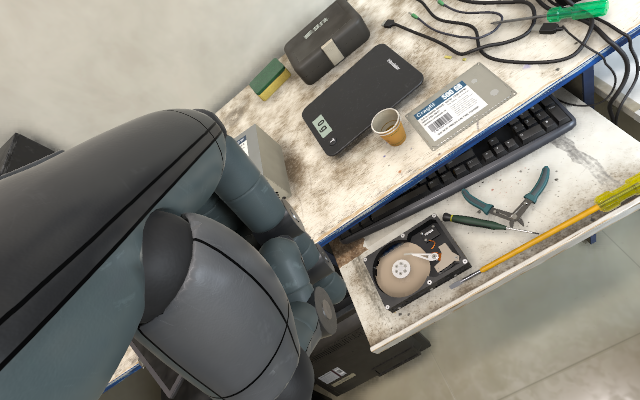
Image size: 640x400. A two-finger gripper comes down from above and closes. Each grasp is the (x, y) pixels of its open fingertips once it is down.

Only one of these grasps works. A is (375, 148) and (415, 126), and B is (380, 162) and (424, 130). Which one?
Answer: A

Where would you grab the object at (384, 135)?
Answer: [[380, 150], [413, 127]]

